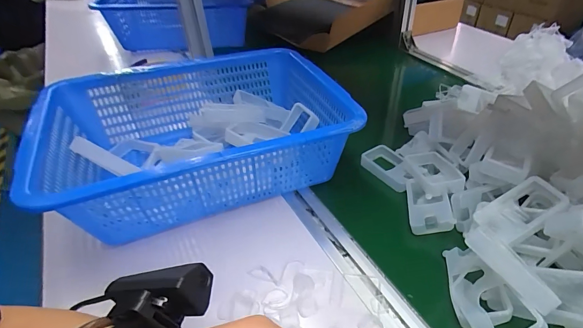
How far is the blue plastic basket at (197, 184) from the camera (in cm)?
49.5
